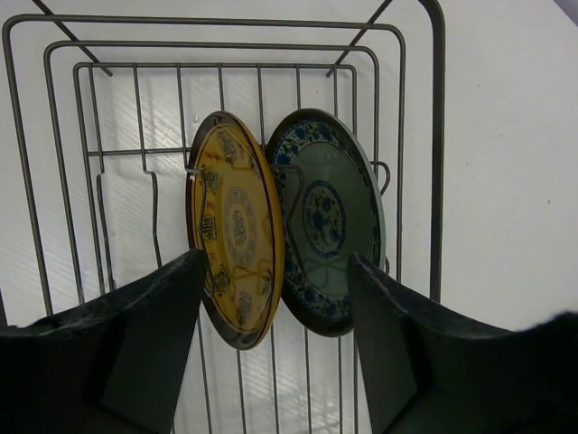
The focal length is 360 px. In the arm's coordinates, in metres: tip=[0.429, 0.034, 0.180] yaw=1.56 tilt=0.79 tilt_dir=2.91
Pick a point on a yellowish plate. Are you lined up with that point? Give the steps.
Yellowish plate: at (237, 231)
Going straight down, the gripper lands at: (261, 243)
Error right in the image ~ -0.011 m
Error up in the image ~ 0.003 m
Image right, in the arm's axes = (cos(yaw), sin(yaw)) = (cos(1.56), sin(1.56)) = (0.011, 1.000)
Image up, in the arm's axes = (-sin(yaw), cos(yaw)) = (-1.000, 0.011)
Move = error right * image right + error up * image up = -0.011 * (0.011, 1.000) + 0.003 * (-1.000, 0.011) = (-0.003, -0.011) m
Goal = tip + move = (0.429, 0.034) + (-0.003, -0.011) = (0.426, 0.023) m
Length of the move = sqrt((-0.003)**2 + (-0.011)**2) = 0.011 m
Lined up (within 0.02 m)? 0.011 < 0.02, so yes
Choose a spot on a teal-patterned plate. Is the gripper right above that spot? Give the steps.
Teal-patterned plate: at (332, 221)
Going straight down, the gripper lands at: (261, 243)
Error right in the image ~ 0.045 m
Error up in the image ~ 0.009 m
Image right, in the arm's axes = (cos(yaw), sin(yaw)) = (cos(1.56), sin(1.56)) = (0.011, 1.000)
Image up, in the arm's axes = (-sin(yaw), cos(yaw)) = (-1.000, 0.011)
Move = error right * image right + error up * image up = 0.045 * (0.011, 1.000) + 0.009 * (-1.000, 0.011) = (-0.009, 0.045) m
Goal = tip + move = (0.429, 0.034) + (-0.009, 0.045) = (0.420, 0.079) m
Length of the move = sqrt((-0.009)**2 + 0.045**2) = 0.046 m
Lined up (within 0.02 m)? 0.046 >= 0.02, so no
